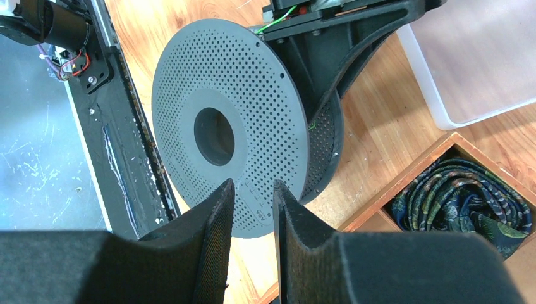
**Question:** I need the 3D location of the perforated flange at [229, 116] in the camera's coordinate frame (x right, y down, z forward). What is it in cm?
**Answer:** [-3.0, -2.8, 22.9]

